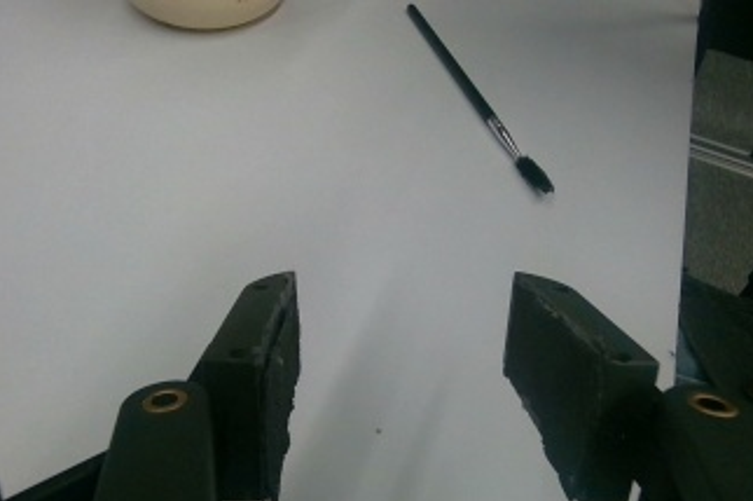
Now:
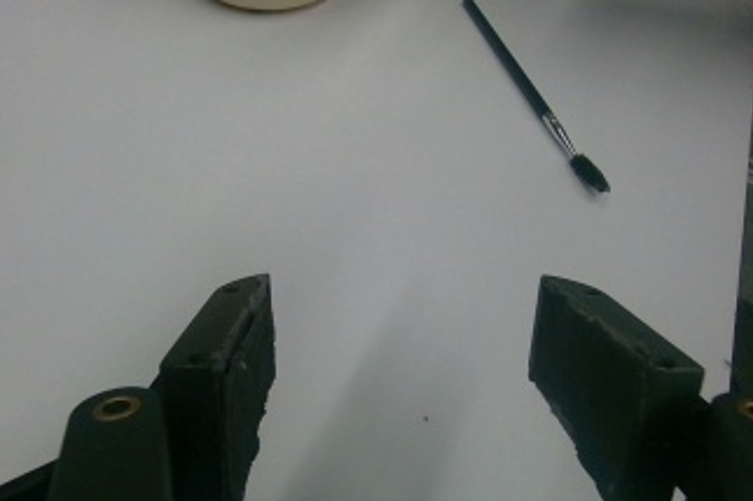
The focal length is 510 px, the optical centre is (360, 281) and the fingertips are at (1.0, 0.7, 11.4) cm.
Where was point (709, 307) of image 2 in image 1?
[656, 300]
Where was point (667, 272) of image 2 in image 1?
[613, 268]
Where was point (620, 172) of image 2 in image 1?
[563, 173]
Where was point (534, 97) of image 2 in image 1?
[478, 101]
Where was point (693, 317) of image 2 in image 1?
[641, 310]
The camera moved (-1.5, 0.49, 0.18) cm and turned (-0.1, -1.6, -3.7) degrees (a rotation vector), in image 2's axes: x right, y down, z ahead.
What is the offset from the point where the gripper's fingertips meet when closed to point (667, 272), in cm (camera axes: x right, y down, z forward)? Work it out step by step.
In image 1: (613, 268)
Lens distortion: small
Corrected for the turn = (613, 268) rotated by (0.1, 1.6, 3.7) degrees = (631, 284)
Disparity in x = 631 - 667 = -36 px
Pixels from centre = 631 - 360 = 271 px
Depth = (focal length * move right - pixels from centre * move ahead) / disparity = (510 * (-1.5) - 271 * 0.18) / (-36) = (-765 - 48.78) / (-36) = -813.78 / (-36) = 22.6 cm
Right of the camera = (x - centre x) * depth / focal length = (667 - 360) * 22.6 / 510 = 13.6 cm
Down from the camera = (y - centre y) * depth / focal length = (272 - 281) * 22.6 / 510 = -0.4 cm
From the fingertips = (right, down, depth) - fingertips = (13.6, -0.4, 22.6) - (1.0, 0.7, 11.4) = (12.6, -1.1, 11.2) cm
Between the fingers? no
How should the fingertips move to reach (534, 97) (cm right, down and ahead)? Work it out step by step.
In image 1: (478, 101)
Lens distortion: small
Corrected for the turn = (478, 101) rotated by (0.1, 1.6, 3.7) degrees = (505, 107)
Disparity in x = 505 - 534 = -29 px
Pixels from centre = 505 - 360 = 145 px
Depth = (focal length * move right - pixels from centre * move ahead) / disparity = (510 * (-1.5) - 145 * 0.18) / (-29) = (-765 - 26.1) / (-29) = -791.1 / (-29) = 27.3 cm
Right of the camera = (x - centre x) * depth / focal length = (534 - 360) * 27.3 / 510 = 9.3 cm
Down from the camera = (y - centre y) * depth / focal length = (97 - 281) * 27.3 / 510 = -9.8 cm
From the fingertips = (right, down, depth) - fingertips = (9.3, -9.8, 27.3) - (1.0, 0.7, 11.4) = (8.3, -10.5, 15.9) cm
Between the fingers? no
